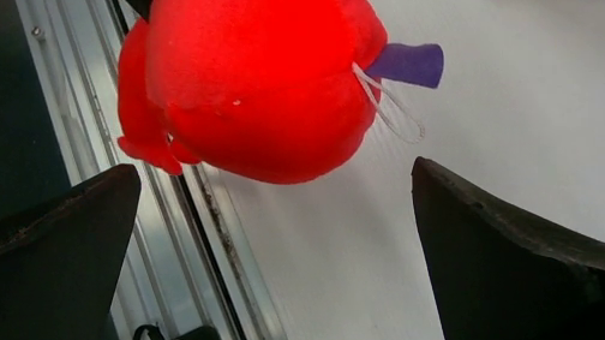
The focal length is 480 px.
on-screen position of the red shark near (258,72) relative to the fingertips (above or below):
above
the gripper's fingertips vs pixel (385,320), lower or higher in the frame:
higher
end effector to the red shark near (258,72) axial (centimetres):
4
